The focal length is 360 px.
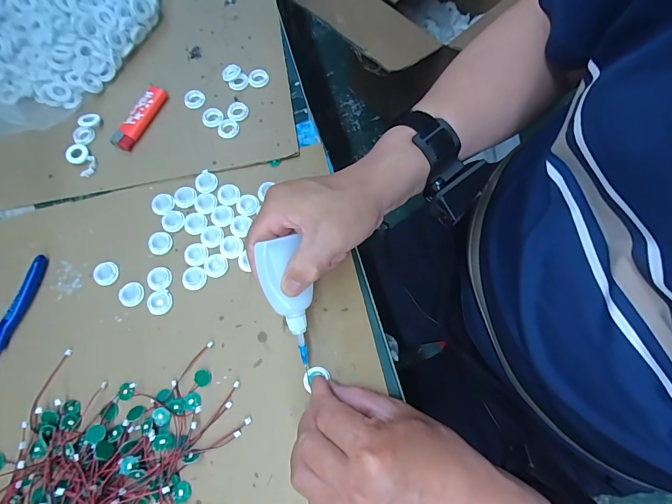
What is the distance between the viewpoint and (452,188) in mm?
315

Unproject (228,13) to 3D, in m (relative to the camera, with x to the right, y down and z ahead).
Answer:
(-0.136, -0.301, 0.454)

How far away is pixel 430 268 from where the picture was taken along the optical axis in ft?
1.502

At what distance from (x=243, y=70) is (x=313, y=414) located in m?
0.372

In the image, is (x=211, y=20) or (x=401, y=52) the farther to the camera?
(x=401, y=52)

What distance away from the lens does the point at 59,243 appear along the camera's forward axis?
1.197 feet

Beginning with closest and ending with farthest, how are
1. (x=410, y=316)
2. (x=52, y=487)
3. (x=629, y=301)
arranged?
(x=629, y=301) < (x=52, y=487) < (x=410, y=316)

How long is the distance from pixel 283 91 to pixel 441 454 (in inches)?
15.03

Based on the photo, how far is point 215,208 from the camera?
1.202 ft

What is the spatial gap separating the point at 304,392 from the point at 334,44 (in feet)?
4.292

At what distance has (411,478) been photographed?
22.9 cm

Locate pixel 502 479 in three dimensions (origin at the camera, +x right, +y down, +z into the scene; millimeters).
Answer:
(114, 156, 246)

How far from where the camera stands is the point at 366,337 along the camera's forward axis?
0.327 metres

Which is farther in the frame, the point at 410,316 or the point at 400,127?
the point at 410,316

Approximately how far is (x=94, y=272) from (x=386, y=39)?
0.961 metres

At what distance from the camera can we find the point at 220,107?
40.6 centimetres

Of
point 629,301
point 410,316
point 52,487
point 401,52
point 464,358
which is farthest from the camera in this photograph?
point 401,52

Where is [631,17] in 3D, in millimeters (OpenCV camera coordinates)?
(189, -149, 230)

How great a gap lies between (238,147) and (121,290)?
0.184 metres

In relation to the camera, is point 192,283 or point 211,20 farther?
point 211,20

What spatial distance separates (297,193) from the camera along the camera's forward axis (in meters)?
0.285

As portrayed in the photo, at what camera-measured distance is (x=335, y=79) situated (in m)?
1.312
